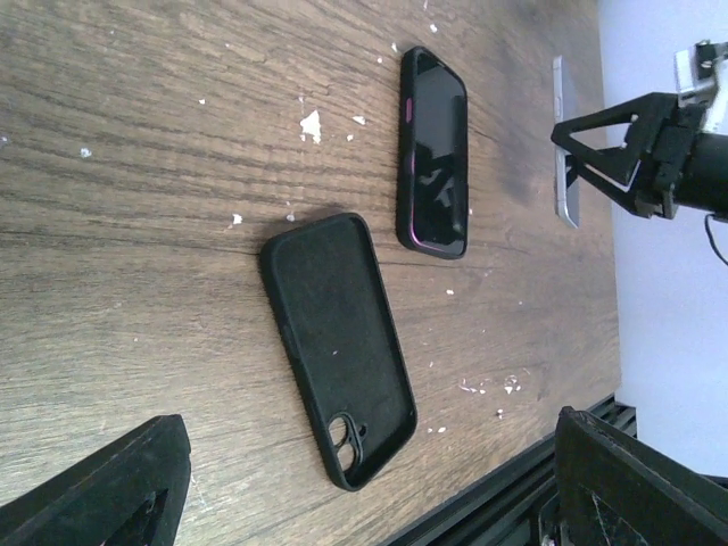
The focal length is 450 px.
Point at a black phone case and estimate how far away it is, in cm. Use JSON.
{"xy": [320, 267], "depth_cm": 25.0}
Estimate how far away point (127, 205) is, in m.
0.182
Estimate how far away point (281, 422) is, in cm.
23.1
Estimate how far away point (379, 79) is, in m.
0.305
